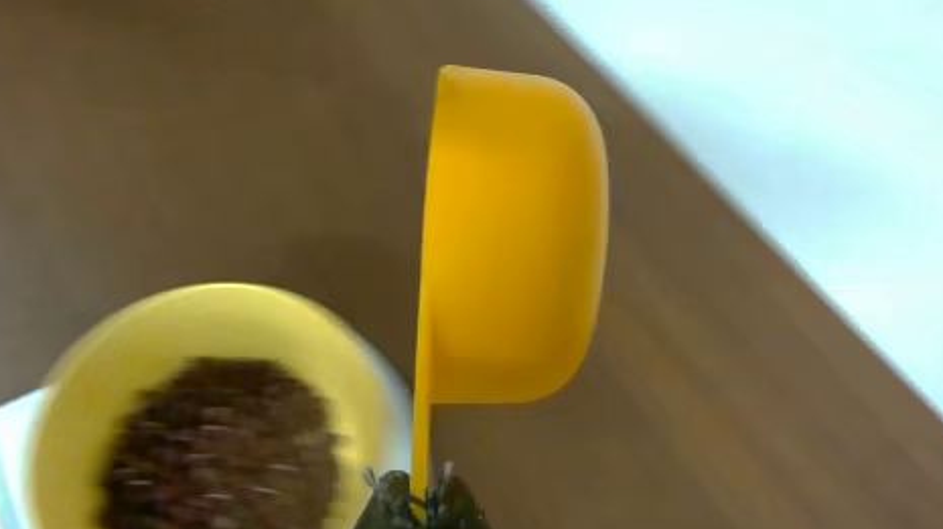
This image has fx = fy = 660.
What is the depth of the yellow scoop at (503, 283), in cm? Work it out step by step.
Real size ≈ 2.9 cm
Opposite edges: (420, 279), (600, 288)
Size in pixels = √((600 − 420)² + (288 − 279)²) = 180 px
Depth = focal length × real size / size in pixels = 660 × 2.9 / 180 = 10.6 cm
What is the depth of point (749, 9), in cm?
36.5
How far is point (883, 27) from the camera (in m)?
0.311
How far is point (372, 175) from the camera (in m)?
0.402
